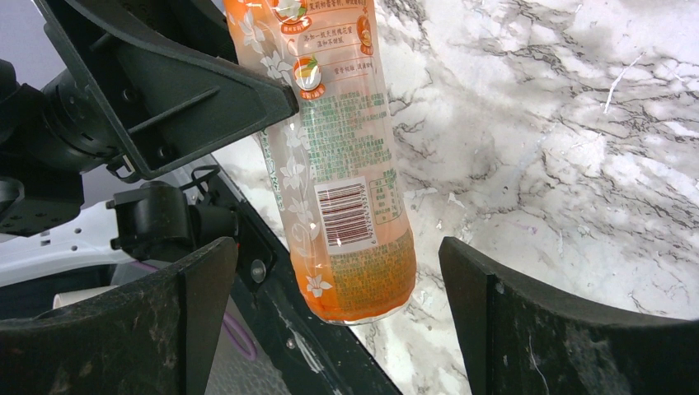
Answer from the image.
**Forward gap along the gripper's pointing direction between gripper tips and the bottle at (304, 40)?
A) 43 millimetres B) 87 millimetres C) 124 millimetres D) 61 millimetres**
D

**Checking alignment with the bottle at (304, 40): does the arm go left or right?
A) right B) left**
B

